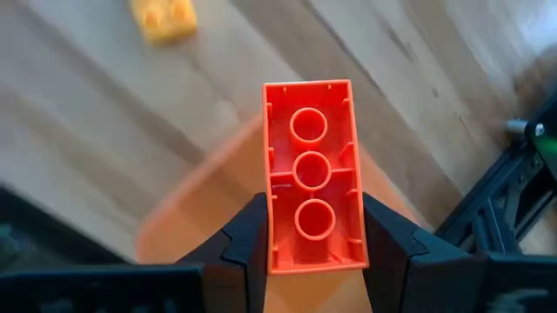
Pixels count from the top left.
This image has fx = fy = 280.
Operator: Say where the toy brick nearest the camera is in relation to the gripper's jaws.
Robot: between the jaws
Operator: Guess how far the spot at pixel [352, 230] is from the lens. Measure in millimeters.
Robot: 94 millimetres
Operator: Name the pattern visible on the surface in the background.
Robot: wood-grain planks
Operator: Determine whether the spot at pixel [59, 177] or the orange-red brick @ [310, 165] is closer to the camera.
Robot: the orange-red brick @ [310, 165]
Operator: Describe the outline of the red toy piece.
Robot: It is a long rectangle.
